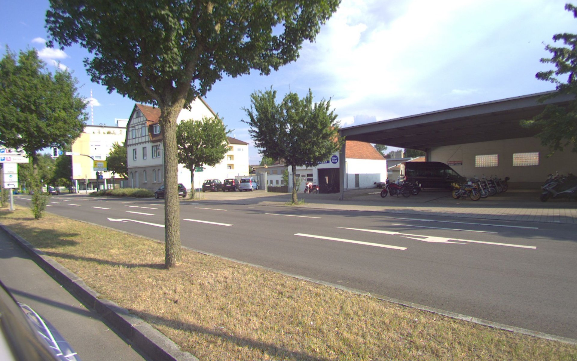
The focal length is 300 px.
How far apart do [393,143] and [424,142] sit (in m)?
4.26

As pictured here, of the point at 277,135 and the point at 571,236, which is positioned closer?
the point at 571,236

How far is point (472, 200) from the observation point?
17.9m

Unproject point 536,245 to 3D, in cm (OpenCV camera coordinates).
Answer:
(551, 140, 655)

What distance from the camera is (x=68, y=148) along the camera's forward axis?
12179mm

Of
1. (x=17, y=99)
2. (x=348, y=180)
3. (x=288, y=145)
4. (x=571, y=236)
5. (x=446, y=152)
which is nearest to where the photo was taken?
(x=571, y=236)

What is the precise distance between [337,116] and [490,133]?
15090 millimetres

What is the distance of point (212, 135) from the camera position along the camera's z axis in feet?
82.5

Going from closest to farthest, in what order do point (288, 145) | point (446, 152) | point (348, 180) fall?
point (288, 145)
point (348, 180)
point (446, 152)

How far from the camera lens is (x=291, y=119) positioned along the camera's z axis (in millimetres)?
17914

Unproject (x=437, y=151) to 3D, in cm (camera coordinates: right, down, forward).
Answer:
(1802, -314, 3516)

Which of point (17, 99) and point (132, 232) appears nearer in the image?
point (132, 232)

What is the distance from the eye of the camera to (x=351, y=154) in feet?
112

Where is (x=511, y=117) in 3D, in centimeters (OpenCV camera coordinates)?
(1350, -356, 1775)

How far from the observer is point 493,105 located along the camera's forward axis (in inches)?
594

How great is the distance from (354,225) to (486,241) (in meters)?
3.84

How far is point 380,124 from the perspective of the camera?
18.8m

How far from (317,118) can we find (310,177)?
23.2 meters

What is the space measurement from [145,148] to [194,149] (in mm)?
17613

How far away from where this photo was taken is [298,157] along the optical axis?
18.4m

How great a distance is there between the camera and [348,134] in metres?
20.3

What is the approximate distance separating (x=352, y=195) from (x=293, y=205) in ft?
27.9

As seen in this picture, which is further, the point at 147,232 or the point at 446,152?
the point at 446,152
